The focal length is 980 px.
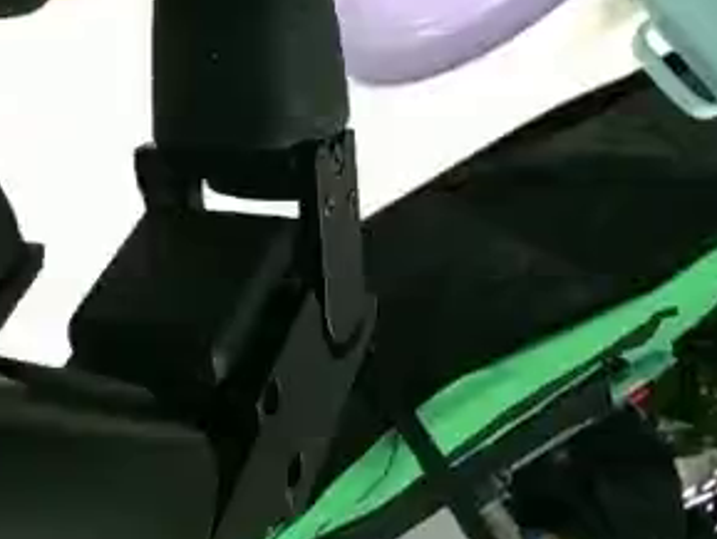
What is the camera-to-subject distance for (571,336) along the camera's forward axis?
3.375 ft

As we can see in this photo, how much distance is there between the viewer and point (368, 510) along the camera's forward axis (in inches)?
40.55

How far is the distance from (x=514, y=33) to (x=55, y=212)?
0.226 metres

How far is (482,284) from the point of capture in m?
0.983

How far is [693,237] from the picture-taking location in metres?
1.064

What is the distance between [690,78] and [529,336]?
0.415 meters

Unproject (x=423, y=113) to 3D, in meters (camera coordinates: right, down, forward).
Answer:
(0.034, -0.086, 0.537)

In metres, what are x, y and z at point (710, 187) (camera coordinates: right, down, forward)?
(0.370, -0.089, 1.080)

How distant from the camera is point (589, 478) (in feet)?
9.911

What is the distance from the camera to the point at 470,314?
97.1 centimetres

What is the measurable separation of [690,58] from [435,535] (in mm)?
1309

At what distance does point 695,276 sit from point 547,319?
0.242 metres

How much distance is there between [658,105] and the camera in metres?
1.081

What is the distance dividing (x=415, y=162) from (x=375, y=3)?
0.677 ft

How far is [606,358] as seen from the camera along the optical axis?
131.5cm

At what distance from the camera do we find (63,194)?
366 mm

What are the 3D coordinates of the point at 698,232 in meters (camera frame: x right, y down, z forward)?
(0.352, -0.041, 1.066)

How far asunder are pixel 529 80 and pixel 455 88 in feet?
0.296
